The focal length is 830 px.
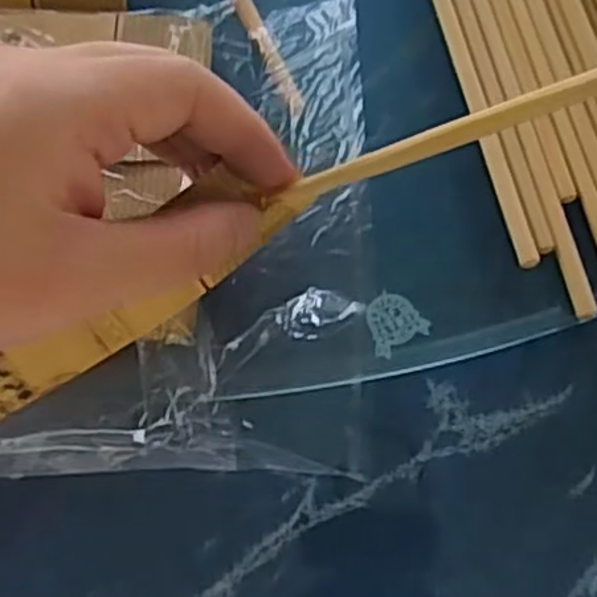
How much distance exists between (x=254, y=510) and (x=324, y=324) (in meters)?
0.083

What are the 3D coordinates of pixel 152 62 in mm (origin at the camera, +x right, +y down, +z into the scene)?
(-38, -62, 215)

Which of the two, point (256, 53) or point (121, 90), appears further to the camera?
point (256, 53)

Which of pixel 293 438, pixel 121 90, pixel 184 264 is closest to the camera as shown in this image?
pixel 121 90

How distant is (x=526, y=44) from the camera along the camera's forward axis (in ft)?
1.048

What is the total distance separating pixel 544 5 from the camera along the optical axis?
1.059 ft

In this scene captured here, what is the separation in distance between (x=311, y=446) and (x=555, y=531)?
10.4 centimetres

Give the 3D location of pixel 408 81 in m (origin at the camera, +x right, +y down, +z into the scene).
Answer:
(0.048, -0.095, 0.359)

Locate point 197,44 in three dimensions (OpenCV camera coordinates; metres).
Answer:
(-0.038, -0.097, 0.313)

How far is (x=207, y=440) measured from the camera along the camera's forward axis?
0.280 meters

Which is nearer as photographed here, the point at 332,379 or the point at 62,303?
the point at 62,303

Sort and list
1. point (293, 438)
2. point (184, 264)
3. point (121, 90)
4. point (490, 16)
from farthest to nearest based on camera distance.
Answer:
point (490, 16) > point (293, 438) > point (184, 264) > point (121, 90)

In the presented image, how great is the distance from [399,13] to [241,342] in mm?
167

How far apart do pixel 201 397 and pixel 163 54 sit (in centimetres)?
11.5

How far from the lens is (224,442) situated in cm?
28.0

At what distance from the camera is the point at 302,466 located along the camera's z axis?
11.03 inches

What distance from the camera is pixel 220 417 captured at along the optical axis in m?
0.280

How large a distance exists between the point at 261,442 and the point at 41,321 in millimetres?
96

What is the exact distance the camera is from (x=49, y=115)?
19.7cm

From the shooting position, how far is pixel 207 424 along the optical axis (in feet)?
0.917

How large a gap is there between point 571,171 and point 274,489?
16.4cm

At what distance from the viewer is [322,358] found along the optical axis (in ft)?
0.937

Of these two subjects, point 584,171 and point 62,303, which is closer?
point 62,303
